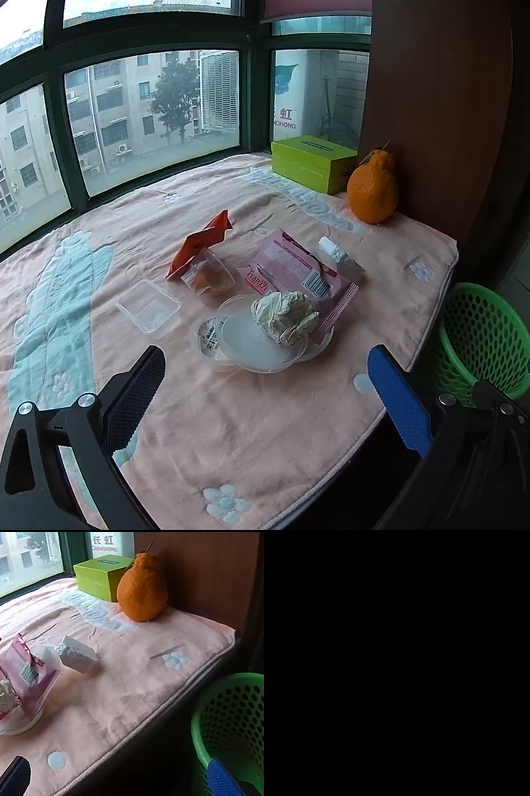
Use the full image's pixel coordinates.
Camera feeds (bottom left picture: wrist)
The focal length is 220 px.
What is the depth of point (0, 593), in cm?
70.3
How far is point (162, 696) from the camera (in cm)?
29.2
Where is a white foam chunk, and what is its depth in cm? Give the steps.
Pixel: (78, 658)
Endpoints: (57, 646), (96, 666)
Apparent size = √((96 - 57)² + (666 - 646)²) = 44 px
True size ≈ 6.8 cm
Depth = focal length · true size / apparent size = 220 · 6.8 / 44 = 34.0 cm
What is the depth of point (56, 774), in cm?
23.0
